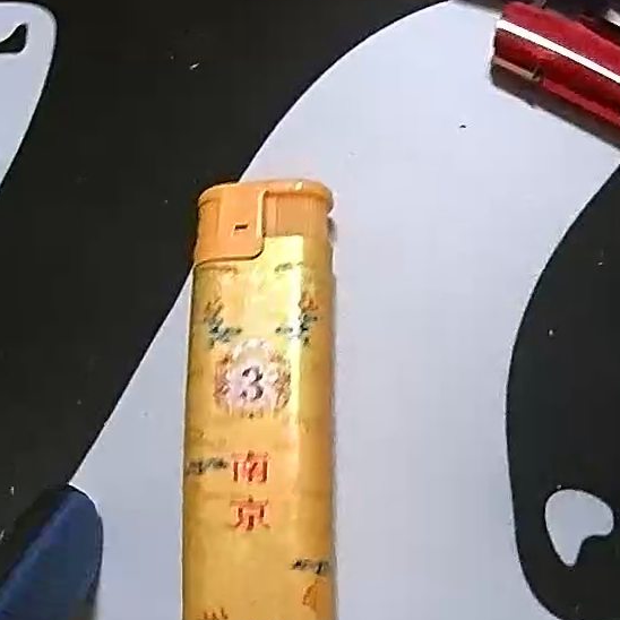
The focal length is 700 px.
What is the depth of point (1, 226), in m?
0.127
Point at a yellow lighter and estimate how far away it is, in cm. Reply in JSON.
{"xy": [258, 592], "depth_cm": 9.6}
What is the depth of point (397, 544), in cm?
10.5
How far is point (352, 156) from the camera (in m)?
0.132
